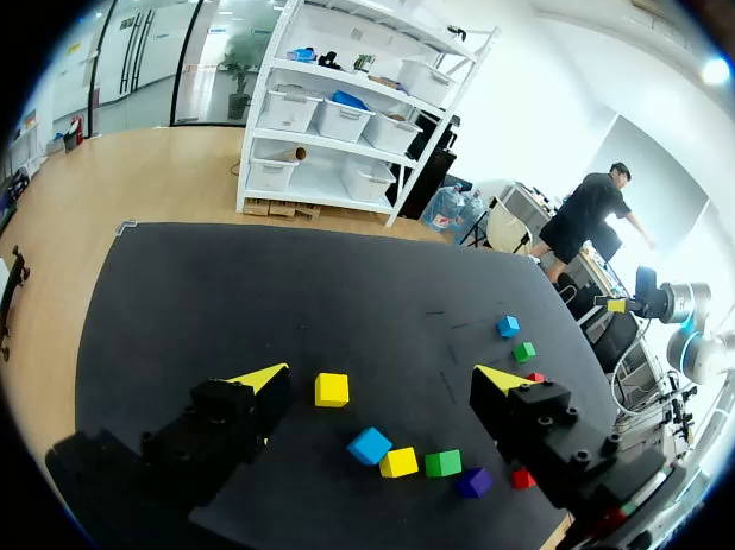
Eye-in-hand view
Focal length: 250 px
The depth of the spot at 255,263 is 0.337 m.
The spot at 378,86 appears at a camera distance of 1.100 m.
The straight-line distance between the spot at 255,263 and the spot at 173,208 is 1.529 m.
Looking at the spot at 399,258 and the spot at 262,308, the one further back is the spot at 399,258.
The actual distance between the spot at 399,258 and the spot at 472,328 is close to 0.190 m.
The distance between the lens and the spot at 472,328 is 0.417 m.
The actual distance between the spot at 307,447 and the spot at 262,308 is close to 0.175 m.
